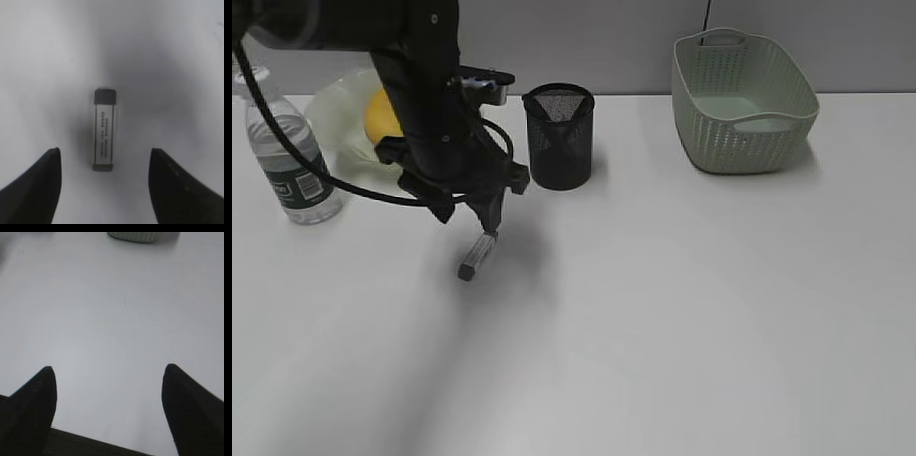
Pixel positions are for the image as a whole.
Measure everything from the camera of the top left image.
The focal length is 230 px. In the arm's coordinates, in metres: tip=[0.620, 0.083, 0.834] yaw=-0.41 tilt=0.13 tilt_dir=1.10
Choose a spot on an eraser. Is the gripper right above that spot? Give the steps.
Eraser: at (105, 128)
Going straight down, the gripper lands at: (103, 137)
Gap right in the picture ≈ 0.001 m
Gap up in the picture ≈ 0.007 m
Picture right, in the arm's axes = (cos(yaw), sin(yaw)) = (cos(-0.41), sin(-0.41)) = (0.917, -0.399)
Picture up, in the arm's axes = (-sin(yaw), cos(yaw)) = (0.399, 0.917)
Move = gap right * picture right + gap up * picture up = 0.001 * (0.917, -0.399) + 0.007 * (0.399, 0.917) = (0.004, 0.006) m
New position = tip + move = (0.620, 0.083) + (0.004, 0.006) = (0.624, 0.089) m
Distance to move = sqrt(0.004^2 + 0.006^2) = 0.007 m
Lined up (within 0.02 m)? 0.007 < 0.02, so yes
